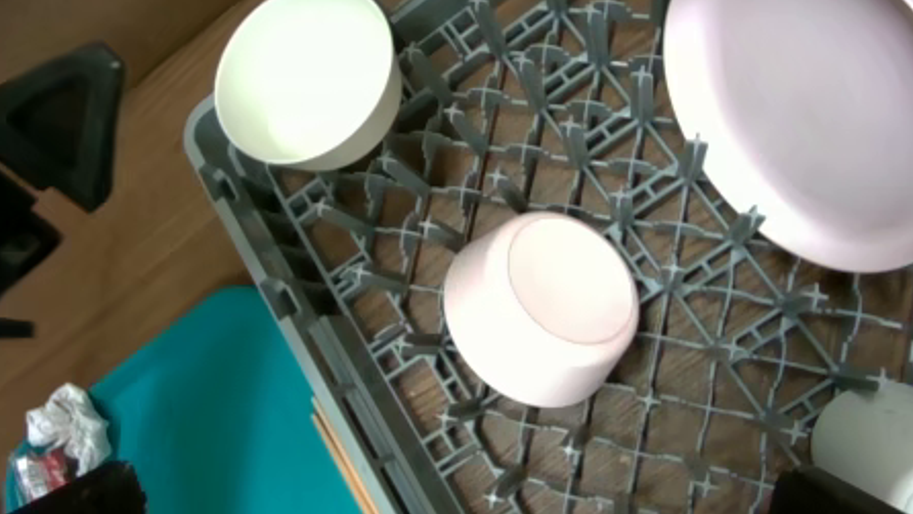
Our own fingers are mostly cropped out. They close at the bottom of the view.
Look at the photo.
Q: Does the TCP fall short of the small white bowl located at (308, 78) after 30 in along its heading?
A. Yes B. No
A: B. No
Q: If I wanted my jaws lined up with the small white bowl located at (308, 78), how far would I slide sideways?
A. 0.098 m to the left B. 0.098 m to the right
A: A. 0.098 m to the left
